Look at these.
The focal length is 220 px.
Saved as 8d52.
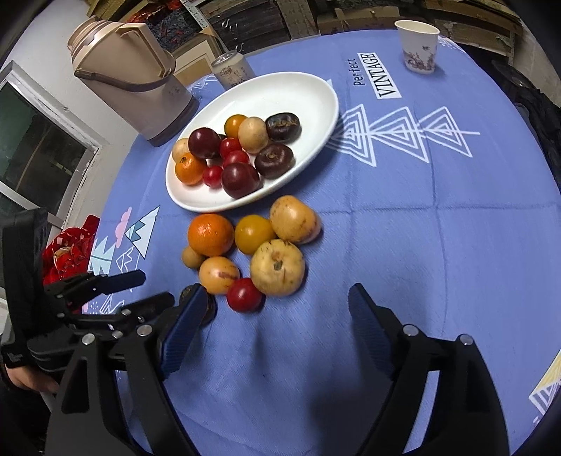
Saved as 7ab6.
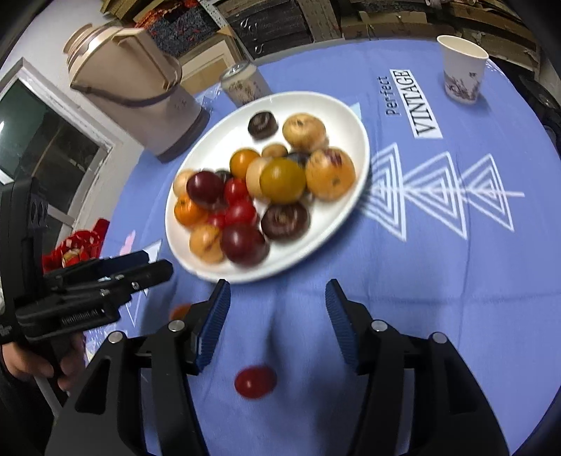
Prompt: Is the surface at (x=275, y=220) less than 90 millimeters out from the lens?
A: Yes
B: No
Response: B

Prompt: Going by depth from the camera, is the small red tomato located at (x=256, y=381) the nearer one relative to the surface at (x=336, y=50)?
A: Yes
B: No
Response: A

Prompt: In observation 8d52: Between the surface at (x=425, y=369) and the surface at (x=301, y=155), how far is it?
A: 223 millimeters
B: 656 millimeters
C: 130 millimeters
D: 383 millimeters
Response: A

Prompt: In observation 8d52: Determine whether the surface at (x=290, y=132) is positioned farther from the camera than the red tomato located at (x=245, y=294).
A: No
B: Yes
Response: B

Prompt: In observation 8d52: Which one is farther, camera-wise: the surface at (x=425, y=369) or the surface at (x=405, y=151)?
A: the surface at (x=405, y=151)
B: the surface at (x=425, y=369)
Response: A

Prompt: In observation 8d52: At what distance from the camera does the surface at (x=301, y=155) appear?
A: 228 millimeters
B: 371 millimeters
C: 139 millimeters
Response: A

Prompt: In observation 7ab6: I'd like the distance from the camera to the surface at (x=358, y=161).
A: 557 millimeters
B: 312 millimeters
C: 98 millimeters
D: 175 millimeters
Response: D

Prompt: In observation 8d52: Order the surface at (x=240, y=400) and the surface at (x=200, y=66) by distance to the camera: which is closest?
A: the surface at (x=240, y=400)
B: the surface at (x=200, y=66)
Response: A

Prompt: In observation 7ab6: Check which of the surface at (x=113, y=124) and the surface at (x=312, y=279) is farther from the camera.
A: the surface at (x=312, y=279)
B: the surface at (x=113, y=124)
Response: B

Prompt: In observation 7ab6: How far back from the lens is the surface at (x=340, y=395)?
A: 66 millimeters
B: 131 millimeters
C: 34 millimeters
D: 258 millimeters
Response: B

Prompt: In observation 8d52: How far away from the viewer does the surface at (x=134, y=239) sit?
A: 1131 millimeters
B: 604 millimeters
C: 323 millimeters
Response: C

